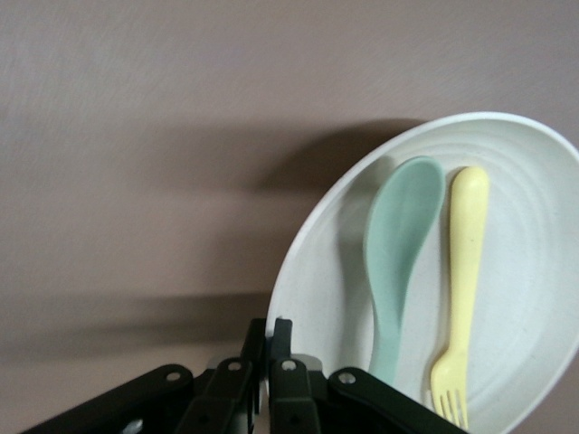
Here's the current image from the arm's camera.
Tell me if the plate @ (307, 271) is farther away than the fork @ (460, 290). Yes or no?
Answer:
No
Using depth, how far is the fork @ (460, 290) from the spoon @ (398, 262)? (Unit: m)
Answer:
0.051 m
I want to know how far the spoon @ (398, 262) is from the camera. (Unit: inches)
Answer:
6.5 in
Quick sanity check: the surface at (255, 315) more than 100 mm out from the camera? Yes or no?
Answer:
Yes
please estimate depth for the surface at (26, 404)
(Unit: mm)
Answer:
170 mm
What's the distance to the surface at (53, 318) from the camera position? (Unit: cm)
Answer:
16.2 cm
